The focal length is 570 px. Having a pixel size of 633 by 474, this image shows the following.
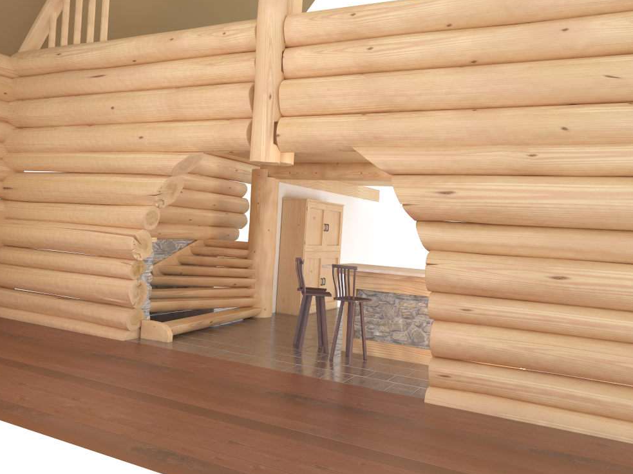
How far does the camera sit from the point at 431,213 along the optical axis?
624cm

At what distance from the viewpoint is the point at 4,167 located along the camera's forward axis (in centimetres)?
962

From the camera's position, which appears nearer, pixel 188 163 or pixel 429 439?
pixel 429 439

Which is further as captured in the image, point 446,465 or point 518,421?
point 518,421

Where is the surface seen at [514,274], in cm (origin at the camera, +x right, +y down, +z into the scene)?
(200, 38, 580)

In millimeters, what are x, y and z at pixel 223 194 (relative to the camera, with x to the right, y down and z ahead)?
(-2002, -918, 12304)

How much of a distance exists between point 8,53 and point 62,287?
4.16 metres

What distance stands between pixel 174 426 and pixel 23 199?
6.43 m

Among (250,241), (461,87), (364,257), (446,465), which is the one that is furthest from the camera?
(364,257)

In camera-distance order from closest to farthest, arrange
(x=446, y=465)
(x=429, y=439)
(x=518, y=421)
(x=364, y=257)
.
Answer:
(x=446, y=465) → (x=429, y=439) → (x=518, y=421) → (x=364, y=257)

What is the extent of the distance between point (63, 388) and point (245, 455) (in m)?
2.46

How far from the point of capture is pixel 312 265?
12.1 meters

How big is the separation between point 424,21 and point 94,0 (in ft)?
18.3

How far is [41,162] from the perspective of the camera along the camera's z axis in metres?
9.25

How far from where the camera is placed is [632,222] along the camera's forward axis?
5.38 metres

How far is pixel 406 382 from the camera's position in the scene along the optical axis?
6922 millimetres

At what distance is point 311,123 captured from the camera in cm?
695

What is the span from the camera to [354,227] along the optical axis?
607 inches

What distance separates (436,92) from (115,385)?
184 inches

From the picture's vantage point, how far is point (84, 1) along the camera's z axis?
9836 millimetres

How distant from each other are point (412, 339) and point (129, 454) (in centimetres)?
470

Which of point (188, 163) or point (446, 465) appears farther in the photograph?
point (188, 163)

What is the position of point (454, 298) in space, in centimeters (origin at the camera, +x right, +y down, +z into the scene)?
(148, 66, 615)
